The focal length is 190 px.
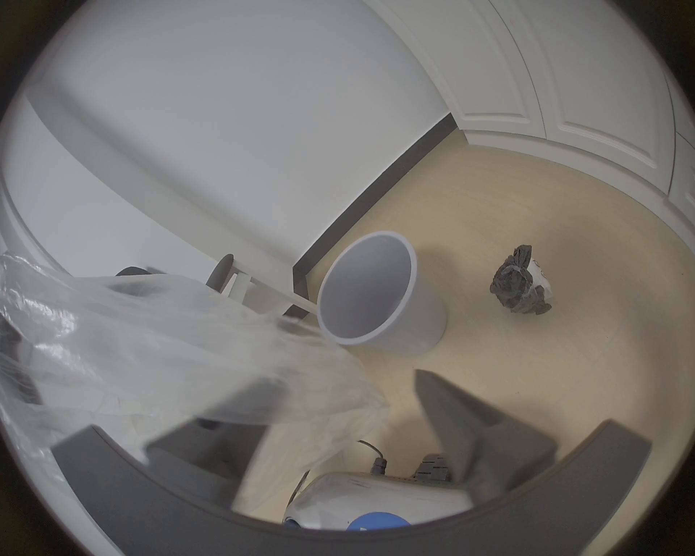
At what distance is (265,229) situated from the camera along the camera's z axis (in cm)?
86.0

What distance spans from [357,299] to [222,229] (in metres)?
0.715

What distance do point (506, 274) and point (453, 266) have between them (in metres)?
0.242

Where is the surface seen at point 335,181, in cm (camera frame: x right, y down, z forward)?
(-5.6, -45.7, 81.7)

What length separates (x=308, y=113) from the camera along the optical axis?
609mm

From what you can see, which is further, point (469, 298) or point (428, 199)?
point (428, 199)

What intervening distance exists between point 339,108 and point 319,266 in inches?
30.45

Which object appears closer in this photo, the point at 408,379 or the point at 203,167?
the point at 408,379

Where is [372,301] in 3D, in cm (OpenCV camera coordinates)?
(6.9, 6.3, 50.1)

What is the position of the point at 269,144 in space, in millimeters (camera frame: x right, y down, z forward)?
(-326, -563, 644)

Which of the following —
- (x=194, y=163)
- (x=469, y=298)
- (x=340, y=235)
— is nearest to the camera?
(x=469, y=298)

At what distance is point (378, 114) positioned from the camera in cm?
67.1

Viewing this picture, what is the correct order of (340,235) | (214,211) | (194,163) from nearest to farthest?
1. (194,163)
2. (214,211)
3. (340,235)

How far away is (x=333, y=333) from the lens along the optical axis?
333mm

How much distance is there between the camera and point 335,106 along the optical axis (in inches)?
24.20

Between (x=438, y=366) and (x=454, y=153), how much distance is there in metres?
0.885

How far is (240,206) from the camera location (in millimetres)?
761

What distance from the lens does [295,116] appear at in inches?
23.72

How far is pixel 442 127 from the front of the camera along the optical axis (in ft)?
2.456

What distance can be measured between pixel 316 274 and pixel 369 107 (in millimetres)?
855

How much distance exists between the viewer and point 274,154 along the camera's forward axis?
0.676 meters

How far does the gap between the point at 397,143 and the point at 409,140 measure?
2.74 inches
